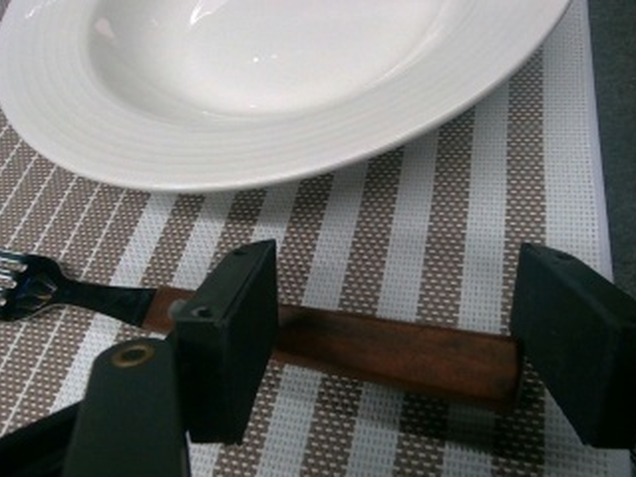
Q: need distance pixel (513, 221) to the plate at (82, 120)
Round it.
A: 0.14 metres.
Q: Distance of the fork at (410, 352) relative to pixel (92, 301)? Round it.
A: 0.10 metres.
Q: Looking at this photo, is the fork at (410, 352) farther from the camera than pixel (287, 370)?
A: No.
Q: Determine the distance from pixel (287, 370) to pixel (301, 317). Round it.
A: 0.03 metres.
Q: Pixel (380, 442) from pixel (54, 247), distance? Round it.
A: 0.13 metres.
